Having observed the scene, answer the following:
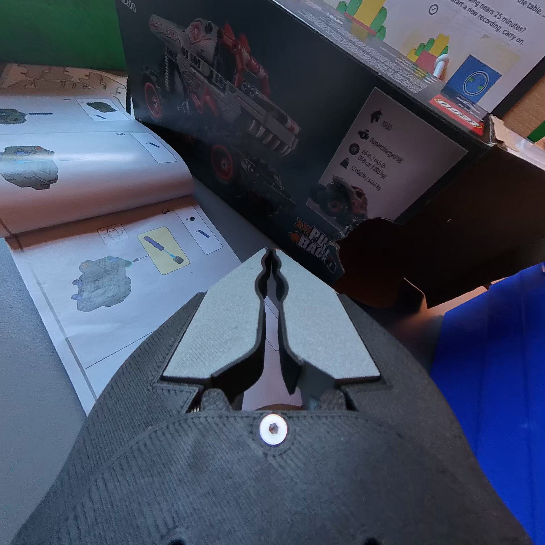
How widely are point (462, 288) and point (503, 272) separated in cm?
3.4

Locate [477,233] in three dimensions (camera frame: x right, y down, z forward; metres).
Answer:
(0.169, -0.032, 0.188)

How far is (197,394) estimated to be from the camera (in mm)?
60

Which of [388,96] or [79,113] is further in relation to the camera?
[79,113]

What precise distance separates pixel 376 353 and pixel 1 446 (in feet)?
0.556

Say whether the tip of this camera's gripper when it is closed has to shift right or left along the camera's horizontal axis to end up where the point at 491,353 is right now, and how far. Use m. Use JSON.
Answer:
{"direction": "right", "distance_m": 0.152}

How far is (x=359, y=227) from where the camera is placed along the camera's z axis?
16.1 cm

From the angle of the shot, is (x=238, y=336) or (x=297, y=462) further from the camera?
(x=238, y=336)

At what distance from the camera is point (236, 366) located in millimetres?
67

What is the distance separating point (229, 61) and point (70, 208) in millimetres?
141

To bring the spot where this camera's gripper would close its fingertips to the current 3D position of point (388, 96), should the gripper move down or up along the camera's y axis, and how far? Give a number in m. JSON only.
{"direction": "up", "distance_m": 0.072}

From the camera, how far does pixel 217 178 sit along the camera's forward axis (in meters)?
0.214

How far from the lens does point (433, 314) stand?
24.3 centimetres

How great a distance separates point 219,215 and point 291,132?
0.329 feet

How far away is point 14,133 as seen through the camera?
0.529ft

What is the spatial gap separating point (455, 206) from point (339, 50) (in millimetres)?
145

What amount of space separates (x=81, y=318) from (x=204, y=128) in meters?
0.165

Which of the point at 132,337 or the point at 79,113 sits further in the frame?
the point at 79,113

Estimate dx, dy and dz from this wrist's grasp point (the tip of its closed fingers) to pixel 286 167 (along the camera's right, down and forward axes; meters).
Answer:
(0.010, -0.061, 0.012)

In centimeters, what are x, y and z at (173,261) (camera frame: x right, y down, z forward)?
(-7.6, -0.9, 17.6)

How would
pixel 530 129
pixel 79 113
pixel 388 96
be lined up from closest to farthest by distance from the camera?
pixel 388 96 < pixel 530 129 < pixel 79 113

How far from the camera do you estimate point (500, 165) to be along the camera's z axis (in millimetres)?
146

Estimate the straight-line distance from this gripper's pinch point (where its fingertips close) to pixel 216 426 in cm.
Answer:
11.4

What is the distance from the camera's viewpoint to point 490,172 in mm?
152

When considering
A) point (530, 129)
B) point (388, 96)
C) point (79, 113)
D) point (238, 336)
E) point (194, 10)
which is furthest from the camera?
point (79, 113)

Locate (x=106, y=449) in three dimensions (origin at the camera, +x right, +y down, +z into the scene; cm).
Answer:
(-3.6, 3.8, 5.0)

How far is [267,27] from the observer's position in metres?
0.123
